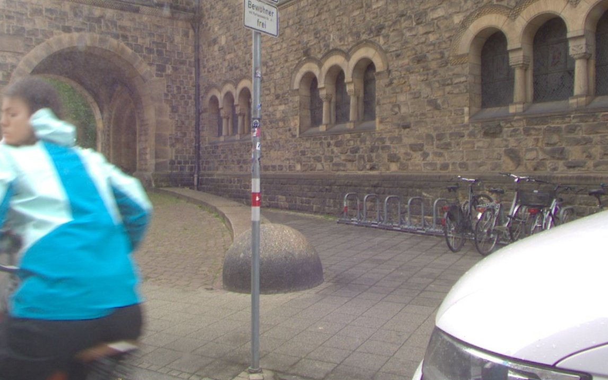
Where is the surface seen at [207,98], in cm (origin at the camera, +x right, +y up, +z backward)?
(-350, 319, -1858)

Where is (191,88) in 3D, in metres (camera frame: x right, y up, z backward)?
(-4.12, 3.57, -18.75)

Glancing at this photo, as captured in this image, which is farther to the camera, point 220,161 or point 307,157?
point 220,161

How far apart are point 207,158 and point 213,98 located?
209cm

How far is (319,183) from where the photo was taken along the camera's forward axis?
44.6 ft

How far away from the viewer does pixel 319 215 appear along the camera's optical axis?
13.6 meters

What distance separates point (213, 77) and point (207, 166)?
10.1 ft

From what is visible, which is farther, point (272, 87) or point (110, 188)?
point (272, 87)

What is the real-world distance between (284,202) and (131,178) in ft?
42.6

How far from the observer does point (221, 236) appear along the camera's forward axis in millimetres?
9899

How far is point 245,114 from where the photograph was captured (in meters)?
17.1

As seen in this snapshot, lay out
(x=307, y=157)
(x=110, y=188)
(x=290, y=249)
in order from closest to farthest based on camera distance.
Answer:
(x=110, y=188) → (x=290, y=249) → (x=307, y=157)

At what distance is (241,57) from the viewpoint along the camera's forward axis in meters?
16.8

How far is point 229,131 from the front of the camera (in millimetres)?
17936

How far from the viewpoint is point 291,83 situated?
48.4ft

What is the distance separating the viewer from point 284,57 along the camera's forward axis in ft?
48.8

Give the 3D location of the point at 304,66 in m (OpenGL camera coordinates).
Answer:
(0.00, 3.25, -14.19)

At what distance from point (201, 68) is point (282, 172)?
6.26 meters

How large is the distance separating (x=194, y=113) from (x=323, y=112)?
6.75 meters

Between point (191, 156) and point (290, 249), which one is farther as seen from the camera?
point (191, 156)

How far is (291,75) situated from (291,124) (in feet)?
4.46

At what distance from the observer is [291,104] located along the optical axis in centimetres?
1478

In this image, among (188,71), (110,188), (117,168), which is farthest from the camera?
(188,71)
